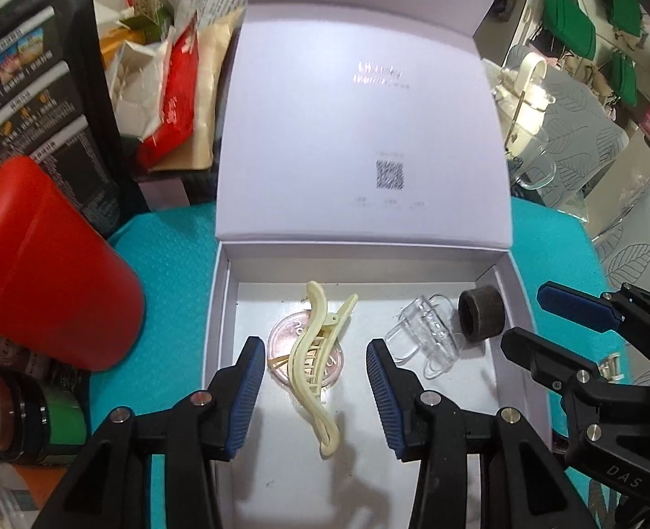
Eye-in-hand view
Measured from the camera, point <172, 206> is 23 cm away.
Point <327, 217> has a depth from the camera of 17 cm.
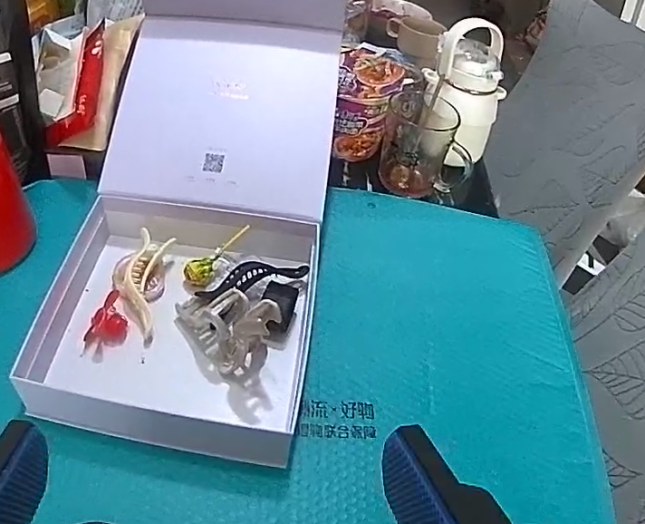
Measured from the camera, point <464, 347> is 52 cm away.
Point <350, 287> has a depth from the camera of 55 cm.
